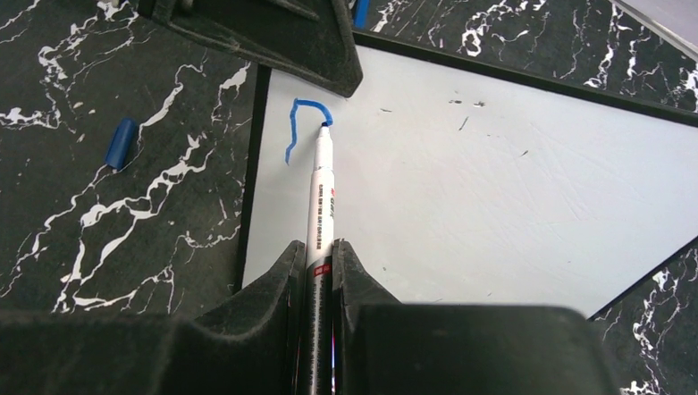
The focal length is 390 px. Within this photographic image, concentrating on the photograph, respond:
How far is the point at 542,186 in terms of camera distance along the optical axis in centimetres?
21.6

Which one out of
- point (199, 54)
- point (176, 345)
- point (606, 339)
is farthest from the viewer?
point (606, 339)

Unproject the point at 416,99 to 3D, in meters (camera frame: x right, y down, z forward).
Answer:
(0.031, -0.045, 0.181)

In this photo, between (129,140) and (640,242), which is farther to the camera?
(129,140)

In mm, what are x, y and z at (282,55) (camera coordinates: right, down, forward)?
(-26, -56, 152)

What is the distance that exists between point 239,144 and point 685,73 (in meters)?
0.56

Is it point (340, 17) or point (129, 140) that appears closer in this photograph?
point (340, 17)

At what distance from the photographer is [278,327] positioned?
0.261 ft

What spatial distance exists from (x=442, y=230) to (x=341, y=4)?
15.1cm

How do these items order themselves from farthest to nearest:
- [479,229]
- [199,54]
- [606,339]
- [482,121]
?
[606,339]
[199,54]
[479,229]
[482,121]

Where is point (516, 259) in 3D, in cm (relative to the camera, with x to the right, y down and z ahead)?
(11.6, 4.3, 27.1)

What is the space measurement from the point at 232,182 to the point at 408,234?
16.0cm

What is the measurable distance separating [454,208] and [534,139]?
0.06 meters

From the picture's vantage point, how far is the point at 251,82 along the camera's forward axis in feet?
1.14

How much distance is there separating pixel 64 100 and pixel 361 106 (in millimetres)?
265

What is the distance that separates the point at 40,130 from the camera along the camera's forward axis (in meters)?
0.29

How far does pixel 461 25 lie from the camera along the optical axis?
16.68 inches

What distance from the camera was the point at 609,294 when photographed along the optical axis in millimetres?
305

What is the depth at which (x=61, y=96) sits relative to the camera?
11.93 inches

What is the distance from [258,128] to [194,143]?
161mm

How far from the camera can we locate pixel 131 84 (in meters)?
0.32

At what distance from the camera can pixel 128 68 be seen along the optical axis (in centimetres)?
32.1

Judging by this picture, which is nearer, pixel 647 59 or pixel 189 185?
pixel 189 185
